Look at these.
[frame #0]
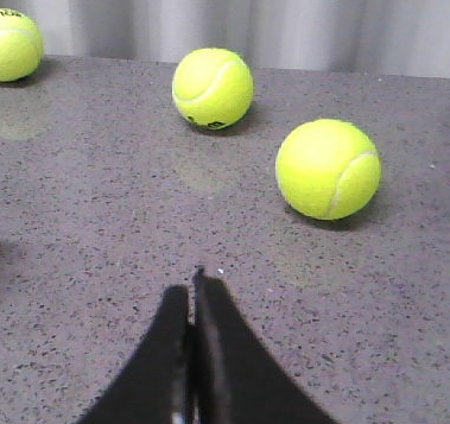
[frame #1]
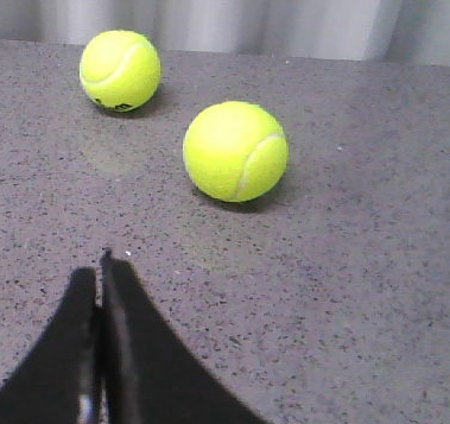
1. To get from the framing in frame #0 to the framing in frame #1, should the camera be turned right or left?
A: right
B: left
A: right
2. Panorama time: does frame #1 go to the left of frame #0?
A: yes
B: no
B: no
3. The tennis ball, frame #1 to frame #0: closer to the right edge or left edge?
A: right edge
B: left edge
A: right edge
